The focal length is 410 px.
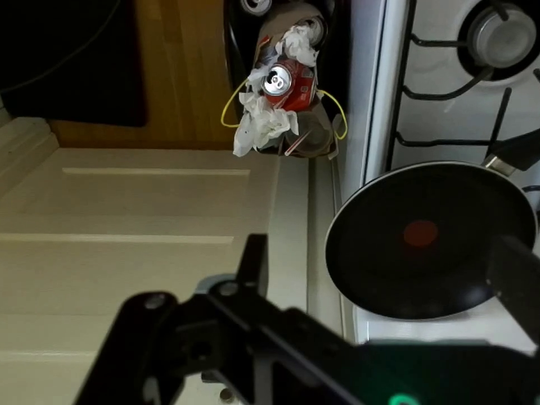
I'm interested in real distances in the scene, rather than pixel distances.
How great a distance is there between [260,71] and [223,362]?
660 mm

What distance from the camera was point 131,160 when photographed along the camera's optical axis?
1611 mm

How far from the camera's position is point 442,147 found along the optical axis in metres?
0.524

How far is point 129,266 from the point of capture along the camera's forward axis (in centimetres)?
110.7

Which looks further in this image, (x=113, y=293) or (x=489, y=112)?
(x=113, y=293)

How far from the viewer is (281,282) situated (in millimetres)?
789

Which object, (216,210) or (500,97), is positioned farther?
(216,210)

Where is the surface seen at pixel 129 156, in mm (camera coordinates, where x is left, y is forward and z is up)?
(538, 1636, 177)

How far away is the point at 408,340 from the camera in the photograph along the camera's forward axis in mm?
586

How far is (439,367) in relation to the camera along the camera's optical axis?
0.086 metres

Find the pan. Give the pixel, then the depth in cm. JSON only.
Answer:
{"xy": [419, 270], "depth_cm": 59.5}

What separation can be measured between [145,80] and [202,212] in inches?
20.93

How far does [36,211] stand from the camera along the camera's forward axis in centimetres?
130.9

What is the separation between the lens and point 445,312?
0.597 m

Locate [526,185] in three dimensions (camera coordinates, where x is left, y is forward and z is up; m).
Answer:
(-0.357, 0.551, 0.023)

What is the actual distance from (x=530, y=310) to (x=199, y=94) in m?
1.468

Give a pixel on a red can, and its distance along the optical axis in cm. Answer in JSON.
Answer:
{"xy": [296, 86], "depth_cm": 73.3}

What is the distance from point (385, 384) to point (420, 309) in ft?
1.899

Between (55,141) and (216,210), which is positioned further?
(55,141)
